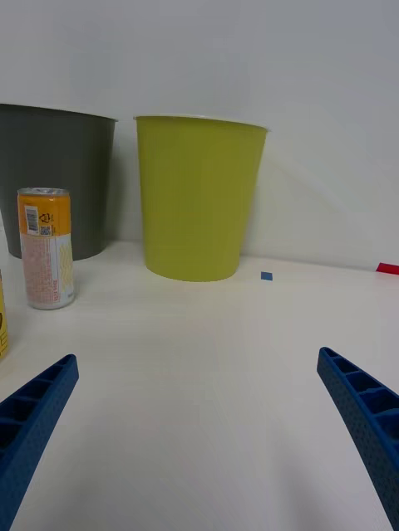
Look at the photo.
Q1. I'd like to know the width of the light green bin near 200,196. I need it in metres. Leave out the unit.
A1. 0.171

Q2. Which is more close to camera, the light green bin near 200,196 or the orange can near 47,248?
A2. orange can

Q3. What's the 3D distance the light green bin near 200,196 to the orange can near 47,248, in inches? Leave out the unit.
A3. 8.2

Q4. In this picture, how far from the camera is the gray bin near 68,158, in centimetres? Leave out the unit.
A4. 47.3

